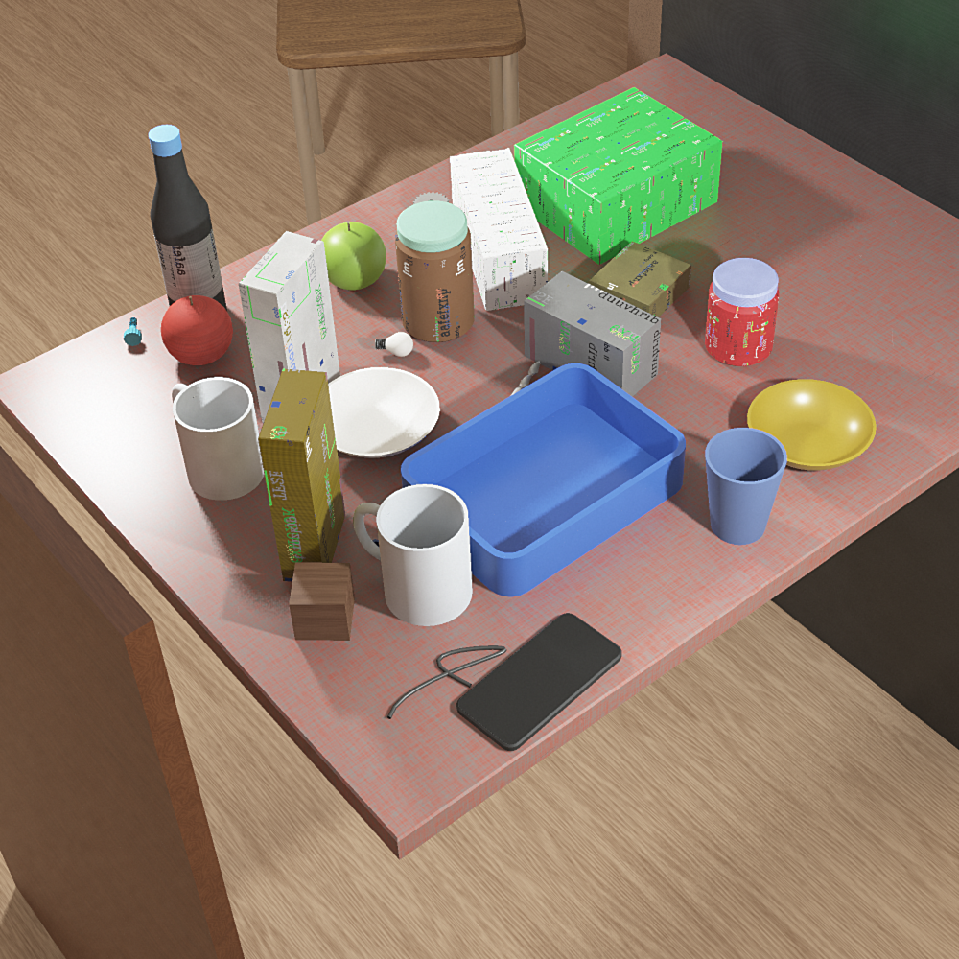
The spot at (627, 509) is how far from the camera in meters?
1.52 m.
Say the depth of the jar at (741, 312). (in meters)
1.63 m.
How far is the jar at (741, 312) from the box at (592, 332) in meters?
0.15 m.
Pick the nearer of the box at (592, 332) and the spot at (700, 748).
The box at (592, 332).
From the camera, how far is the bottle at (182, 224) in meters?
1.65 m.
